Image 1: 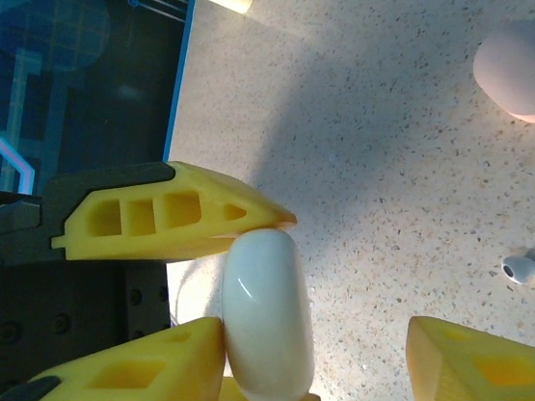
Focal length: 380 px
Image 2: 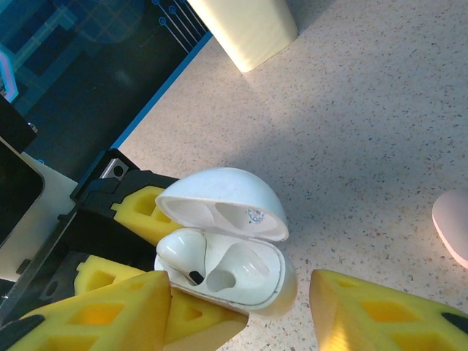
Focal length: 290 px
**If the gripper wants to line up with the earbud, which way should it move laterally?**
left

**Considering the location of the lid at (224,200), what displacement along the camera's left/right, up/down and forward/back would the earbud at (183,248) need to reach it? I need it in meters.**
0.014m to the right / 0.016m up / 0.010m back

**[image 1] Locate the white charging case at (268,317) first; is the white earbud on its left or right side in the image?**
right

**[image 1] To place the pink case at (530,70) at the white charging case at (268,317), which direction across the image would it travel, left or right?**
left

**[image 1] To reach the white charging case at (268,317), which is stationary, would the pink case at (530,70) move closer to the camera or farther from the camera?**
closer

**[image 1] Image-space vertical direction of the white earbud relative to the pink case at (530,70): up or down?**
down

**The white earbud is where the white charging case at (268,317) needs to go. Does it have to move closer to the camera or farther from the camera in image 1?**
farther

